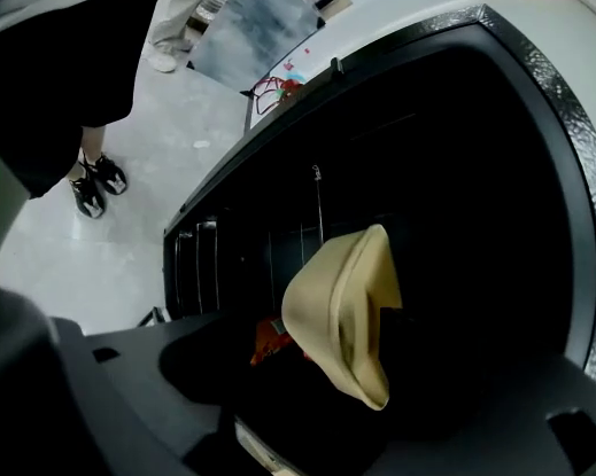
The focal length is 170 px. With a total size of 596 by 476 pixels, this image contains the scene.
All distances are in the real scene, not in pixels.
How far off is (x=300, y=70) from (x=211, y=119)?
69.5 cm

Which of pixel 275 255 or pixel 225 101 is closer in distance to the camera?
pixel 275 255

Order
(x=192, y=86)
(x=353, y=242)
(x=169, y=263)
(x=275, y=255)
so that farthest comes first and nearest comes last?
(x=192, y=86)
(x=169, y=263)
(x=275, y=255)
(x=353, y=242)

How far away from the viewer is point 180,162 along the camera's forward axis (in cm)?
80.5

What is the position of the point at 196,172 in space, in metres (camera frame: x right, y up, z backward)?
(-0.566, 0.354, -0.863)

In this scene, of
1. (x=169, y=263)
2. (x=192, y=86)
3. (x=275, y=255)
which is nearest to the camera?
(x=275, y=255)

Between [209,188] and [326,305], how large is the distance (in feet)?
0.74

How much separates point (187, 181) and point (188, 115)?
44.2 centimetres

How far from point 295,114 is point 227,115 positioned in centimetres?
125.7

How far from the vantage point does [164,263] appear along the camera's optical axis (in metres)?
0.70

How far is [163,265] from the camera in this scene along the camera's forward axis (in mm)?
709

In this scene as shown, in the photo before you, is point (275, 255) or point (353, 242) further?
point (275, 255)

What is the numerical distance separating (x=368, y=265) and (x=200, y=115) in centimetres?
127.5

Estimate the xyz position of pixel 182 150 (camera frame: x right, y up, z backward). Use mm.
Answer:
(-649, 468, -807)

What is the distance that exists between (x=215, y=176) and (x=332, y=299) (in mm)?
215

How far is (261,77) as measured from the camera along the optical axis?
3.156 feet

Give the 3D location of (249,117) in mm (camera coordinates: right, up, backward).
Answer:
(-359, 845, -1060)

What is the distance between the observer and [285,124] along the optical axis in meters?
0.12

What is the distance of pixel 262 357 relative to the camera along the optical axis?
25.8 centimetres

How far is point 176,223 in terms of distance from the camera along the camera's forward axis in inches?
17.28

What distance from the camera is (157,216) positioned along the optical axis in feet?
2.37

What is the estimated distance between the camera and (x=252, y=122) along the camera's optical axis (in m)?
0.98
